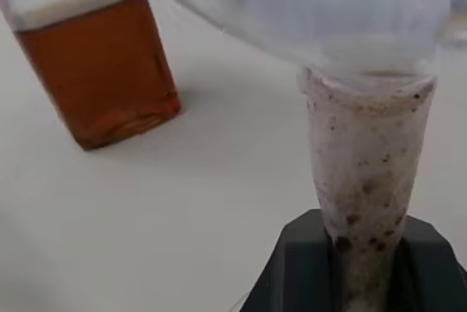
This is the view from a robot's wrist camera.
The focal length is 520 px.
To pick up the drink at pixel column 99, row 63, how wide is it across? 53mm.
